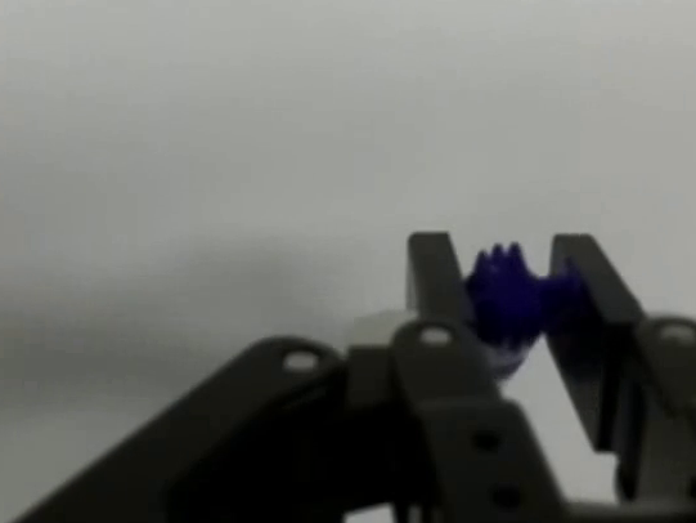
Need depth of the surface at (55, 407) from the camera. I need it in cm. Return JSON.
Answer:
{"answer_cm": 21.6}
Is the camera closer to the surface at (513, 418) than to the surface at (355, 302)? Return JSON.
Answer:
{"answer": true}
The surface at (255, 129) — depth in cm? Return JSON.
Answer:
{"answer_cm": 22.2}
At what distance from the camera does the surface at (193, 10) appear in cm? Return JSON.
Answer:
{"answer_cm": 20.8}
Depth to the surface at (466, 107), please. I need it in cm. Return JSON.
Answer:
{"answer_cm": 25.0}
